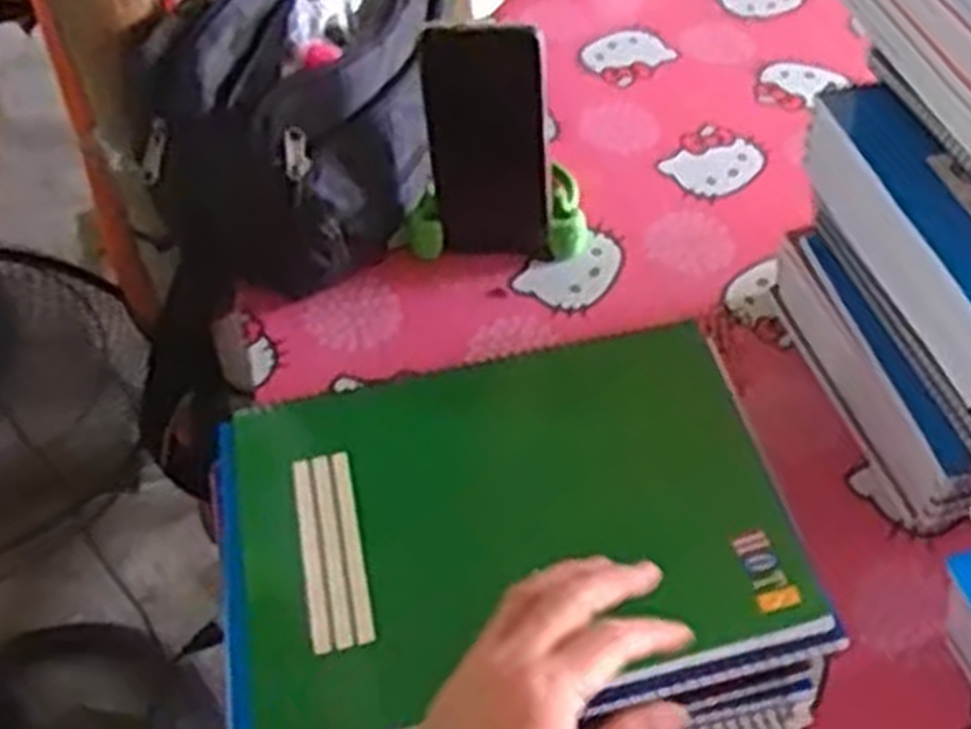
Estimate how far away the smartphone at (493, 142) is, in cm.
76.6
